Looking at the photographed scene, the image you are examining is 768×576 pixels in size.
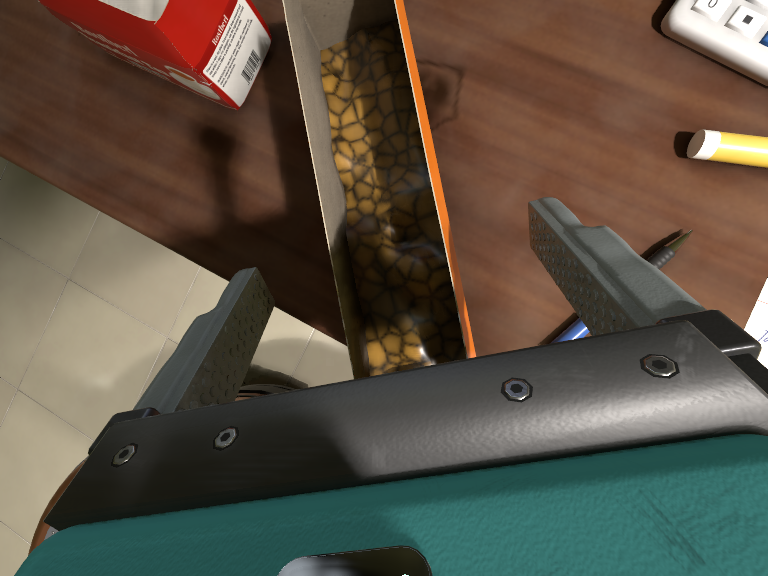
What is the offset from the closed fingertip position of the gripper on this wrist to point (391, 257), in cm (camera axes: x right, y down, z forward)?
(0.1, -0.3, 3.8)

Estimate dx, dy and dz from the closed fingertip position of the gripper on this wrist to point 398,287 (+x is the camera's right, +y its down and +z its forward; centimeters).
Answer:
(0.5, 1.3, 3.7)

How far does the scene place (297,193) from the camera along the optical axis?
0.887ft

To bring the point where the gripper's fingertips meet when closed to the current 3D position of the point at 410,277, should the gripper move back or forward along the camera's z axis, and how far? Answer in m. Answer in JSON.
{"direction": "forward", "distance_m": 0.029}

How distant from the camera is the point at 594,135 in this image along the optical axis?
239 millimetres

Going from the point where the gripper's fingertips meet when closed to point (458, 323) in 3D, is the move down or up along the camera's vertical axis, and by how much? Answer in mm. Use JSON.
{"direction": "down", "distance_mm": 31}

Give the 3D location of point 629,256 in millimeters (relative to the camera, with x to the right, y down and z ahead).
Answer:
(65, -8, 97)

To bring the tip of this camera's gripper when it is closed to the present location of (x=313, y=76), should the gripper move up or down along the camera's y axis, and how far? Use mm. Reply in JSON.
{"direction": "up", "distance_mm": 97}

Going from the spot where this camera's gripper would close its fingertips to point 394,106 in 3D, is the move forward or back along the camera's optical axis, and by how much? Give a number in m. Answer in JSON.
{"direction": "forward", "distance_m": 0.045}

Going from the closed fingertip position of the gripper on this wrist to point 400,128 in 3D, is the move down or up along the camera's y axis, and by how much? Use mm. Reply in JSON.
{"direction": "up", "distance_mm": 73}

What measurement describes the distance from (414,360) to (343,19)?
0.616ft

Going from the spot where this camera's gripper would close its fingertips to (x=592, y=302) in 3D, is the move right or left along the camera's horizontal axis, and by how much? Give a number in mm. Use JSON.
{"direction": "right", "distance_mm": 53}

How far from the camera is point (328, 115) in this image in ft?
0.69

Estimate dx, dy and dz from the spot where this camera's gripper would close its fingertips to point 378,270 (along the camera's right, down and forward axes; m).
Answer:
(-0.006, 0.004, 0.041)

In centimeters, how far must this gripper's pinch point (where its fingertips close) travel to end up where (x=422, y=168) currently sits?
6.5

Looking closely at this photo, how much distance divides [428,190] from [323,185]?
0.06 metres

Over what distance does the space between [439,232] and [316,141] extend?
0.240 ft

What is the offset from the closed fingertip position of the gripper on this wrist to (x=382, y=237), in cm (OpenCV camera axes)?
(-0.4, -1.4, 4.3)

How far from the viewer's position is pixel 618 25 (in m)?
0.24

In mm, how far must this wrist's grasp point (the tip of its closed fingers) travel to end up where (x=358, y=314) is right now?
45
